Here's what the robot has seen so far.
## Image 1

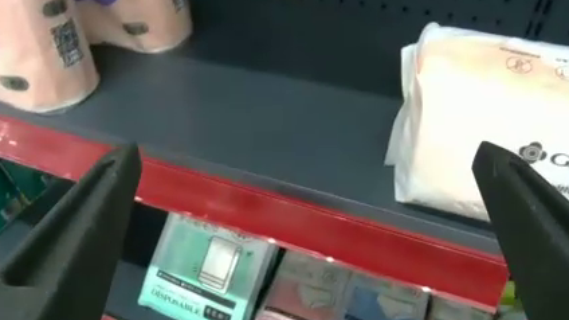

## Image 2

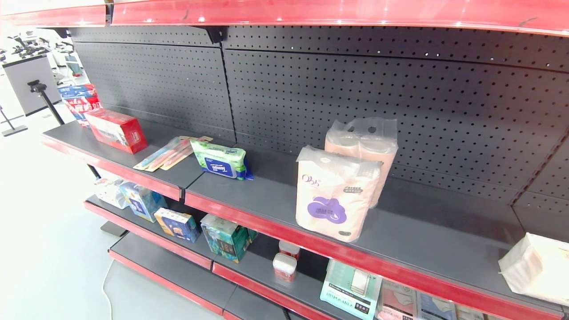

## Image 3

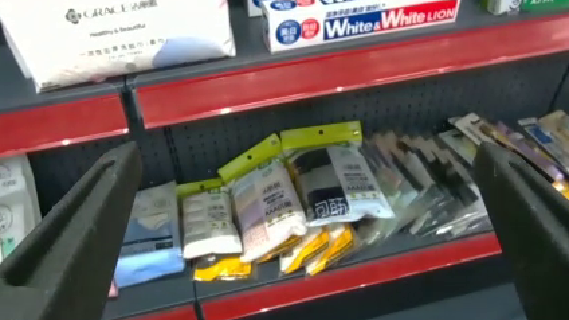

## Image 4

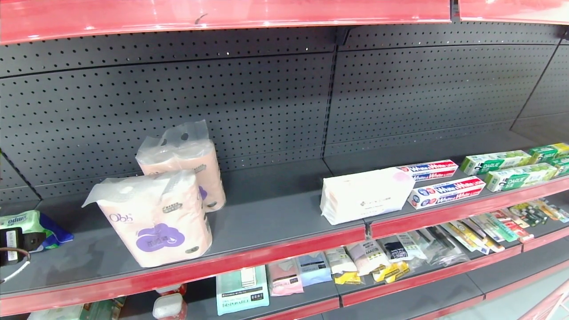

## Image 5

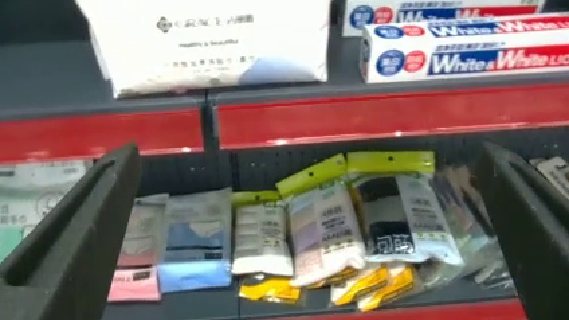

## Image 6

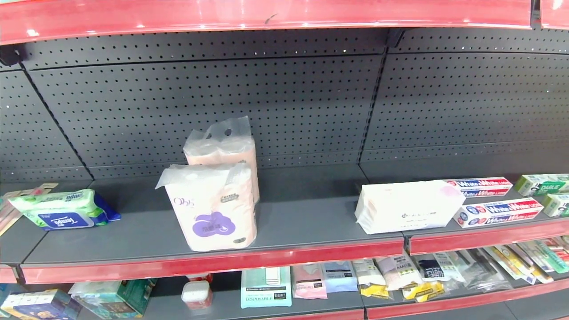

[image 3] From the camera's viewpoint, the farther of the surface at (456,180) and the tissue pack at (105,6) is the surface at (456,180).
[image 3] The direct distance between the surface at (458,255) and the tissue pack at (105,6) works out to 0.69 m.
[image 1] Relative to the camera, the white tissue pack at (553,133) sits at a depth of 0.23 m.
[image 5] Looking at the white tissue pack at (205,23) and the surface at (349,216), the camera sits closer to the white tissue pack at (205,23).
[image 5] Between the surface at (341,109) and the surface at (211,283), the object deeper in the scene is the surface at (211,283).
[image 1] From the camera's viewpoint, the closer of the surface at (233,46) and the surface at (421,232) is the surface at (421,232).
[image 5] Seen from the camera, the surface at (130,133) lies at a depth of 0.41 m.
